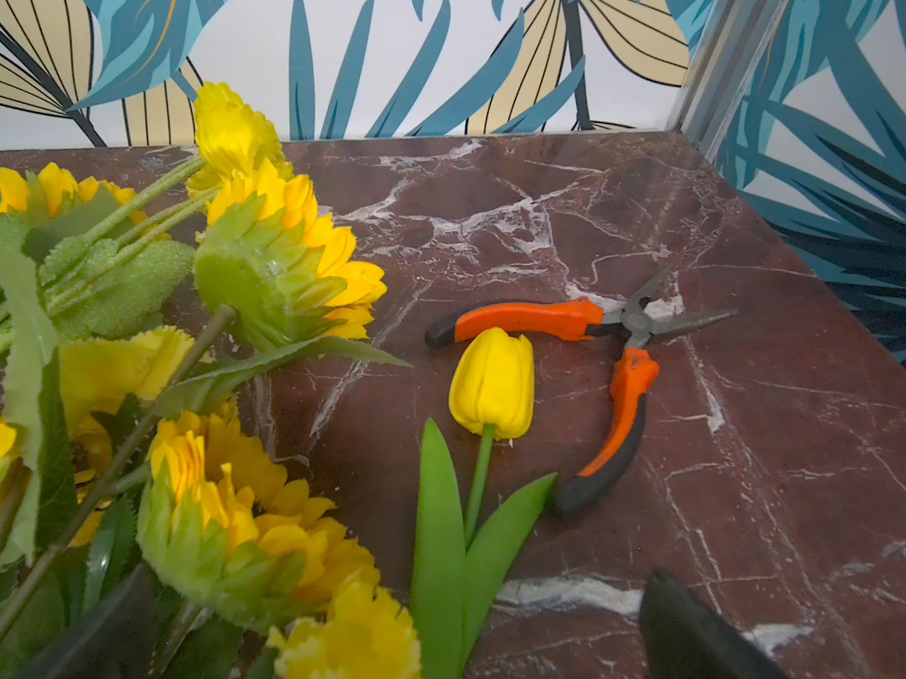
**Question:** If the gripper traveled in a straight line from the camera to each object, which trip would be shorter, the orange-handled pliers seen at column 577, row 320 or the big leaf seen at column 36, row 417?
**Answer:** the big leaf

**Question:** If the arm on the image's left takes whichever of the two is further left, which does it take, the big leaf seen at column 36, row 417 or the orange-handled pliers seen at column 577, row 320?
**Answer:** the big leaf

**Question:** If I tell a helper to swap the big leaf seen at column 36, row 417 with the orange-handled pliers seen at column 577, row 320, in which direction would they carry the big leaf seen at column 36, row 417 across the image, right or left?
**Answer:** right

